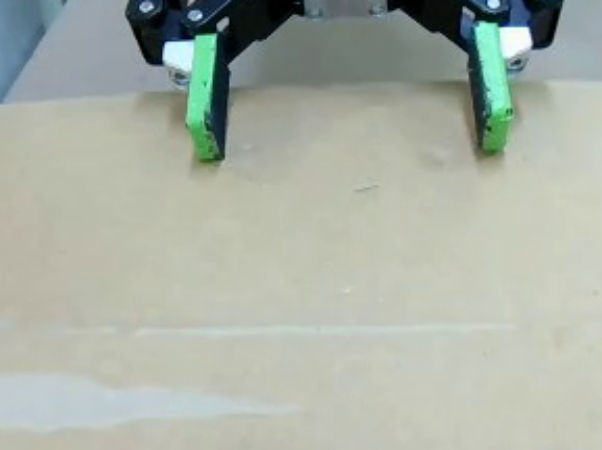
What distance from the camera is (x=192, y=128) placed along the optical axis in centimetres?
23.8

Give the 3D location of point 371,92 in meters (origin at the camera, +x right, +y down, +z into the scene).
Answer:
(0.026, -0.048, 0.272)

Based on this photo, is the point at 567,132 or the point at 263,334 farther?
the point at 567,132

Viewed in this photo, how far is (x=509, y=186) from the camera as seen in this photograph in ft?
0.752

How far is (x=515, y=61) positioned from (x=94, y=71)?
328 mm

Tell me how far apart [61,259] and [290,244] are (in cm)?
6.8

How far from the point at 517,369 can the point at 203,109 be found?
12.7cm

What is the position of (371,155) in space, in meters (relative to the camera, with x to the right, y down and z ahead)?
(0.023, -0.023, 0.244)

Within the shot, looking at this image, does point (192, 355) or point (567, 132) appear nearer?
point (192, 355)

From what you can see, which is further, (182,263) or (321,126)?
(321,126)

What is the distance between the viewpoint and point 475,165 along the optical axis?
0.238 meters

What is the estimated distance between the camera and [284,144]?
0.821ft

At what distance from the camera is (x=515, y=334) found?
0.590ft

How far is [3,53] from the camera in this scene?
2.040 meters

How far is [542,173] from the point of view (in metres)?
0.233

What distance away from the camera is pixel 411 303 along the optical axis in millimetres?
197

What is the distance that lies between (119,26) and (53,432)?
0.427 metres

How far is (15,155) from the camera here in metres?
0.257

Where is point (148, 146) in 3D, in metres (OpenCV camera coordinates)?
(-0.052, -0.027, 0.255)

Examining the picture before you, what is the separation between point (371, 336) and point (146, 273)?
0.220ft

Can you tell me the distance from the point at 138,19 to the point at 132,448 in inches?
5.92
